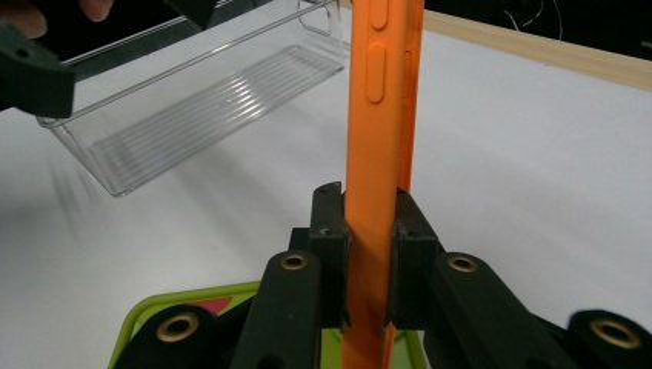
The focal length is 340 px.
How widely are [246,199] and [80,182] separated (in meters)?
0.159

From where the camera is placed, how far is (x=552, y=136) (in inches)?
9.76

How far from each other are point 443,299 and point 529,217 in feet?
0.569

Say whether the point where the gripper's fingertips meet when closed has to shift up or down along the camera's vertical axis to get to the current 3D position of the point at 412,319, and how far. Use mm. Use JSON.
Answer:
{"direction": "down", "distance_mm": 25}

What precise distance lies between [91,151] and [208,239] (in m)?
0.172

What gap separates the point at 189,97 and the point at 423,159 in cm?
25.5

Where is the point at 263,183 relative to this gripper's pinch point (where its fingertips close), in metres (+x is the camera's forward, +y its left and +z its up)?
(0.142, 0.056, 0.007)

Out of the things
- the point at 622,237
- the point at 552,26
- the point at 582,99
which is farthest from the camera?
the point at 552,26

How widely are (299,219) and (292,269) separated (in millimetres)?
161

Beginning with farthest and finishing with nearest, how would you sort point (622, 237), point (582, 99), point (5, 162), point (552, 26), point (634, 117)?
point (552, 26), point (5, 162), point (582, 99), point (634, 117), point (622, 237)

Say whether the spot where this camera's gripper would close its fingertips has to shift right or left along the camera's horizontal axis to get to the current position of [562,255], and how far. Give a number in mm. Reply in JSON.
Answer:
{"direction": "right", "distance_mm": 122}

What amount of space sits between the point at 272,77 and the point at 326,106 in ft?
0.286

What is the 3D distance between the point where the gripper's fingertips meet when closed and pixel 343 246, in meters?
0.039

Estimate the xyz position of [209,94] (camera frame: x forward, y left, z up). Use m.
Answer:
(0.356, 0.124, 0.096)

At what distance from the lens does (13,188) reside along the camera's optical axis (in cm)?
29.4

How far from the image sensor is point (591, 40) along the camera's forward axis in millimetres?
1304

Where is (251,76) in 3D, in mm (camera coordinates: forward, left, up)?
(369, 82, 120)

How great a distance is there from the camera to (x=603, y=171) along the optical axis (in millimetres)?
220

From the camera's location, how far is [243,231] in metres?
0.226

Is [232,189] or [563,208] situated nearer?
[563,208]

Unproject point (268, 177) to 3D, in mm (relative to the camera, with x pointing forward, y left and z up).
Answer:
(258, 44, 5)

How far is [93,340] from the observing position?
7.43 inches

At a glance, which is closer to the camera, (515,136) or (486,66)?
(515,136)

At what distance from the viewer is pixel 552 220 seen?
20.0 cm

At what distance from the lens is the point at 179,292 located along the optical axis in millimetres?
187

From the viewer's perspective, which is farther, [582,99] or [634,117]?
[582,99]

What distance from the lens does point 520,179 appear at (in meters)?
0.225
